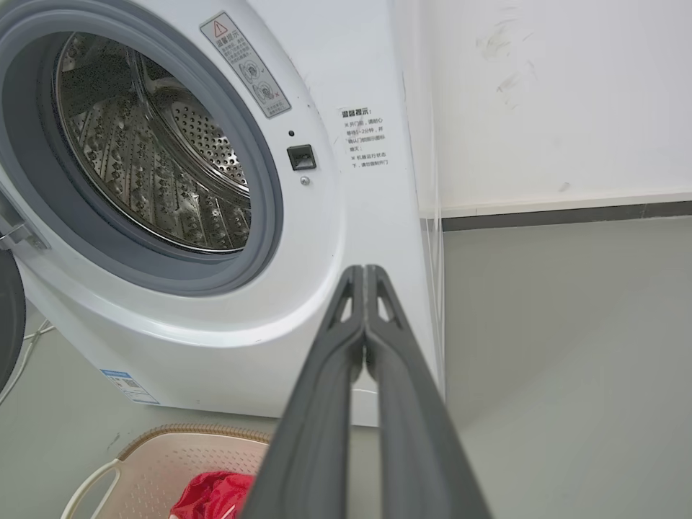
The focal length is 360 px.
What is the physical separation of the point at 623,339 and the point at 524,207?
400 millimetres

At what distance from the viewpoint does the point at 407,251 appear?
332mm

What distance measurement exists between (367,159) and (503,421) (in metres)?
0.50

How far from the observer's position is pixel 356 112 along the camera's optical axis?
0.26 m

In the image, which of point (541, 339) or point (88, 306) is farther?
point (541, 339)

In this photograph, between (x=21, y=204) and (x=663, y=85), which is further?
(x=663, y=85)

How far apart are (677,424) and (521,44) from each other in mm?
728

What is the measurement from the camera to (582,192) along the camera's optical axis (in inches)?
32.97

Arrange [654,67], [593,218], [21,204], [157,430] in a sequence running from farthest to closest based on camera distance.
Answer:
[593,218] > [654,67] > [157,430] > [21,204]

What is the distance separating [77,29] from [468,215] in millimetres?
873

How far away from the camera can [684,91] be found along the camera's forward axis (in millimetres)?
658

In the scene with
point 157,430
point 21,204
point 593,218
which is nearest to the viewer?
point 21,204

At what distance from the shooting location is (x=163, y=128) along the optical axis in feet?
2.52

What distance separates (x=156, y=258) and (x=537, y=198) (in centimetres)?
86.0

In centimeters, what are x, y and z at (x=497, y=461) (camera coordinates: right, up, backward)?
(22.6, -30.2, -51.1)

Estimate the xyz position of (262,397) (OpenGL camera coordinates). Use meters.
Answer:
(-0.138, -0.227, -0.584)

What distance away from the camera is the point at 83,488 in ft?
1.45

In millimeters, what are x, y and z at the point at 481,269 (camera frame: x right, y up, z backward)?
(328, -25, -843)

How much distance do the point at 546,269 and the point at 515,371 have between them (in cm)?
29.2

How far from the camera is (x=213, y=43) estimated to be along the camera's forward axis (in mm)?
271

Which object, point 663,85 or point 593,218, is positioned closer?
point 663,85

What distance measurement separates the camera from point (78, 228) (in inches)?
18.24

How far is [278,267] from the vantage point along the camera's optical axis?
0.41 meters
